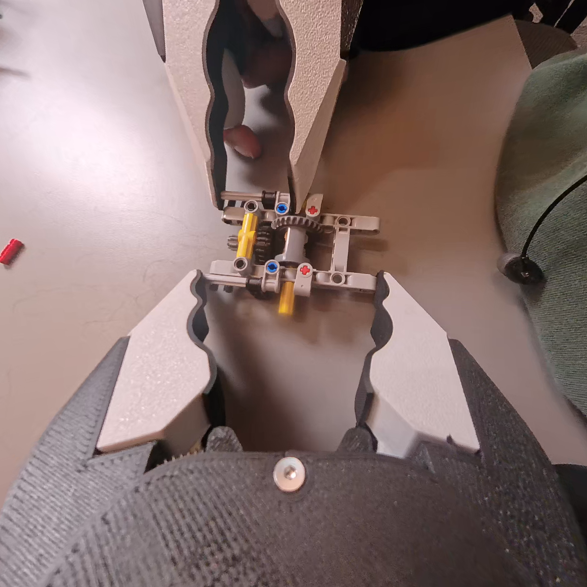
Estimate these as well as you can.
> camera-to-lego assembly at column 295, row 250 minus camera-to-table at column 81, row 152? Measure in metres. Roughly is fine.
-0.04 meters
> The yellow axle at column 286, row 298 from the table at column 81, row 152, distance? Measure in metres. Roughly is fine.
0.17 meters
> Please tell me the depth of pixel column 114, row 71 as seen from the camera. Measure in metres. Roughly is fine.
0.19 meters
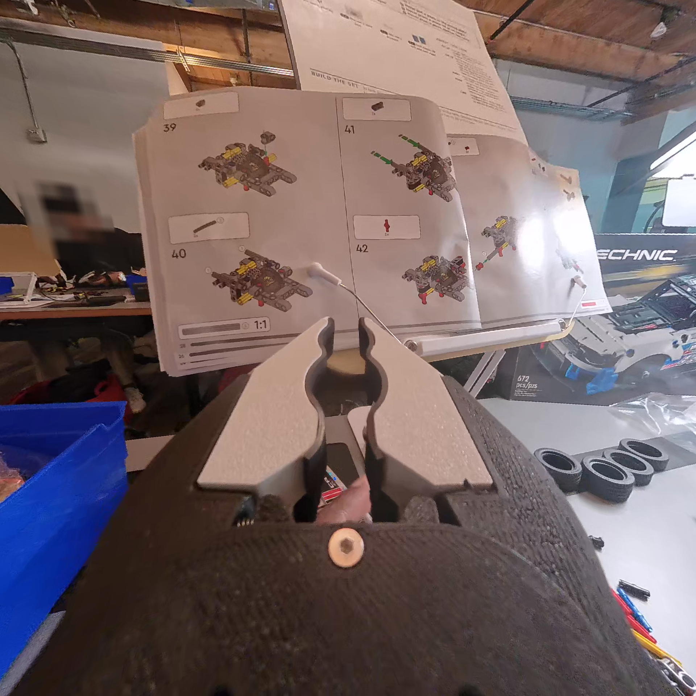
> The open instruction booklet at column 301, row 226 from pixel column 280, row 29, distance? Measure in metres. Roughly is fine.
4.57 meters
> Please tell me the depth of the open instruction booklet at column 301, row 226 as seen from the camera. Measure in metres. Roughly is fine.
0.21 meters
